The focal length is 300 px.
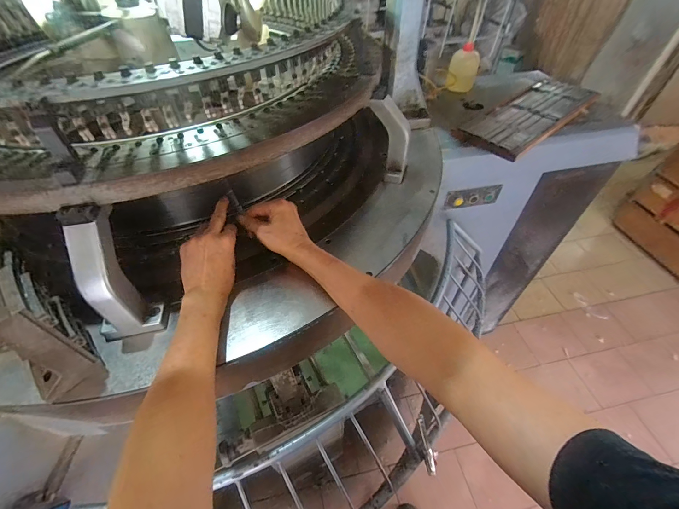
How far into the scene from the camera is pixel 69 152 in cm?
32.7

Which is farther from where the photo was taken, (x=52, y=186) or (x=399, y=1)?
(x=399, y=1)

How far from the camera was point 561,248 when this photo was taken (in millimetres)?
2346

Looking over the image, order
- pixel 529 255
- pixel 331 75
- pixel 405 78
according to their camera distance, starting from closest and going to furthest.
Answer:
pixel 331 75 → pixel 405 78 → pixel 529 255

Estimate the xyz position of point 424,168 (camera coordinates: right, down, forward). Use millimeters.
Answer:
(191, -194, 687)

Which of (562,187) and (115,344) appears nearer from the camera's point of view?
(115,344)

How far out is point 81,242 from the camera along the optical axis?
34.1cm

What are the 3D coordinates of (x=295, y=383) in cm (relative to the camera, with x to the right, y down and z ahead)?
(-10.9, 31.9, 75.6)

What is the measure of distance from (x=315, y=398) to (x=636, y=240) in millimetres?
2538

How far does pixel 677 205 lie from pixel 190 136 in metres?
2.599

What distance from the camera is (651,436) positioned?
1.418 metres

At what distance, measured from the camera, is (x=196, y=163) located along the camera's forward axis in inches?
14.45

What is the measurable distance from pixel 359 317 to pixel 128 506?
27.3 cm

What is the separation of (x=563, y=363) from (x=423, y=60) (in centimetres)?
163.7

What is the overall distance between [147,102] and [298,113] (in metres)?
0.436

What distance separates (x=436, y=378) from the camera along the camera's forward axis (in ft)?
1.087

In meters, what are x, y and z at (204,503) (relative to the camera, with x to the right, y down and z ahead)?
(-0.113, 0.209, 0.256)

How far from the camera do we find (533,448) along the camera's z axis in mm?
251

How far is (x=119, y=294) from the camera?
375 mm

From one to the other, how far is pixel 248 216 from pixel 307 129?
164 mm

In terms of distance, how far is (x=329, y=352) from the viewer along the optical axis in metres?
1.336

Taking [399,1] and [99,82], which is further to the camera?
[399,1]

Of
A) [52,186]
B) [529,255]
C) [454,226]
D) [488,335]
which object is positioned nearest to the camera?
[52,186]
